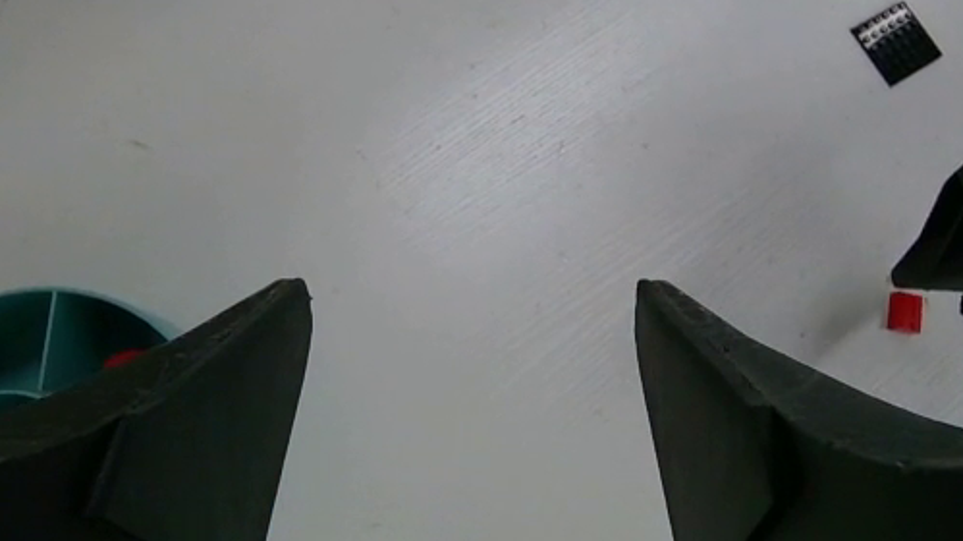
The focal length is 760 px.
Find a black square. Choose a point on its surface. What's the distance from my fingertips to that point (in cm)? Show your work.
Where the fingertips would meet: pixel (465, 298), depth ≈ 14.9 cm
Black square: pixel (896, 41), depth ≈ 51.3 cm
Forward = object depth − fingertip depth = 51.3 − 14.9 = 36.4 cm
Right of the fingertips ≈ 28.0 cm
Down from the fingertips ≈ -13.5 cm
Distance = √(forward² + right² + down²) = √(36.4² + 28.0² + (-13.5)²) = 47.9 cm
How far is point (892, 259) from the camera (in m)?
0.476
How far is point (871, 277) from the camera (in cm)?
47.1
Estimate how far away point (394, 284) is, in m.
0.433
